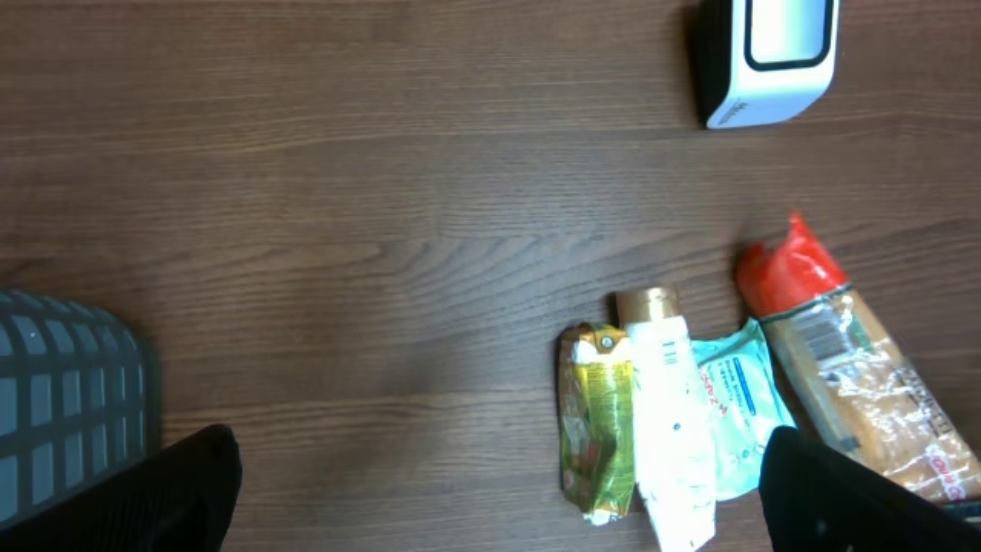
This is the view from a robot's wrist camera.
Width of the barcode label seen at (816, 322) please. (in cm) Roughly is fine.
3 centimetres.

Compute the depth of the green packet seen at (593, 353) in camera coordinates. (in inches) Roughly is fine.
14 inches.

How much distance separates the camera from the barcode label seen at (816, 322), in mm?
389 millimetres.

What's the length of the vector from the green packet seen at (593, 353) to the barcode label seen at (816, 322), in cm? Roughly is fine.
19 centimetres.

